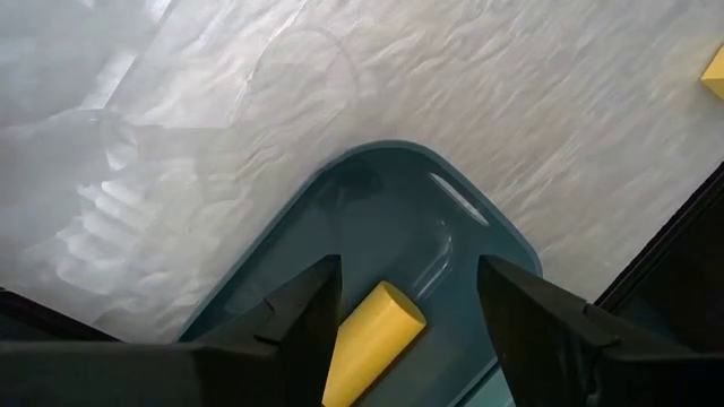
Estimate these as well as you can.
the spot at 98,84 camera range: 14.7 cm
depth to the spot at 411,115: 17.6 cm
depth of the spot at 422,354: 17.7 cm
